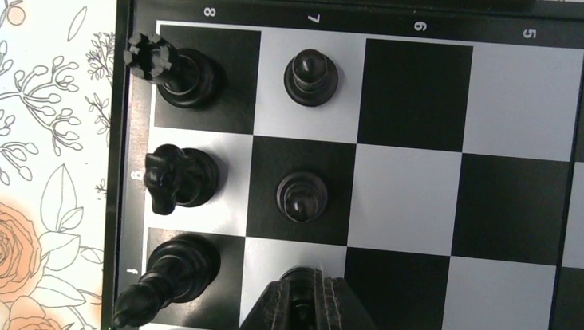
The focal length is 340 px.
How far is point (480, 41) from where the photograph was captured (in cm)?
10.0

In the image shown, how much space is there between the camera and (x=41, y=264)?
131 mm

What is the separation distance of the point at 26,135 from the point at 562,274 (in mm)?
189

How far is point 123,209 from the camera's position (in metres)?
0.110

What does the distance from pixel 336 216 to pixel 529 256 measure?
0.196 feet

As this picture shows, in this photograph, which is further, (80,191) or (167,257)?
(80,191)

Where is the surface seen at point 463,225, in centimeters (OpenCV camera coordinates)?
(5.2, 1.8, 10.1)

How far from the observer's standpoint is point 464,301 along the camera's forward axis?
10.2 cm

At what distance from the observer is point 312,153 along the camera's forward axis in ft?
0.344

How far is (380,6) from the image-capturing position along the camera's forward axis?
10.2cm

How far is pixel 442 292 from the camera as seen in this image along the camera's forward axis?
102 mm

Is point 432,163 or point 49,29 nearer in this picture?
point 432,163

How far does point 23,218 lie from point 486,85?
0.168 m

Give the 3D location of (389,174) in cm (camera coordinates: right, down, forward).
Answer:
(3.0, 0.3, 10.3)

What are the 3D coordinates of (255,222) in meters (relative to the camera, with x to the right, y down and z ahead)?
(-0.011, 0.018, 0.107)

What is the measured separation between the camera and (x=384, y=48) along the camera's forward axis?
10.2cm

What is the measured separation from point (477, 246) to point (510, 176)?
0.023 metres

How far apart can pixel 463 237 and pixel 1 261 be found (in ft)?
0.549

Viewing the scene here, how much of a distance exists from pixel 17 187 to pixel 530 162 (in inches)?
7.01

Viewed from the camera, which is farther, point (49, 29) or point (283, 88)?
point (49, 29)

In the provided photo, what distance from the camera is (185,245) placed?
0.339 ft
